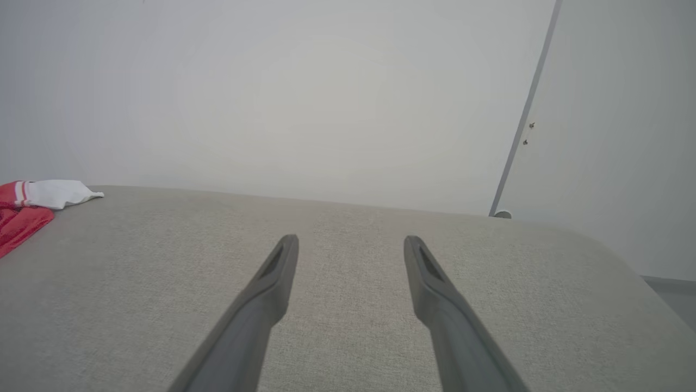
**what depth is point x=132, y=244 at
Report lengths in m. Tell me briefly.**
The distance between the lens and point x=132, y=244 is 0.352 m.

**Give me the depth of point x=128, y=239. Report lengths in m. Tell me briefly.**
The range from the camera to point x=128, y=239 is 0.361 m.

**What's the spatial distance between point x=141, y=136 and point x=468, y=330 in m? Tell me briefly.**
The estimated distance from point x=468, y=330 to point x=141, y=136 is 0.839 m.

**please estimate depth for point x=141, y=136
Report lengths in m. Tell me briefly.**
The picture puts point x=141, y=136 at a depth of 0.658 m.

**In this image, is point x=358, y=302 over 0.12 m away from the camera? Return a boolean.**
True

